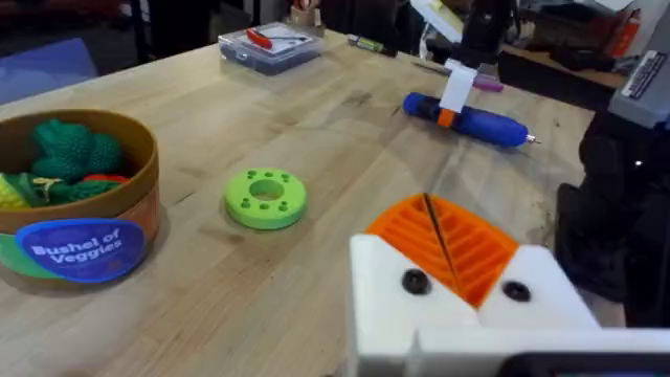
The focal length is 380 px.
- For a two-finger grasp, how wide is the green disc at (266, 193)? [inches] Tell me briefly.
- I'd put it at 3.4 inches.
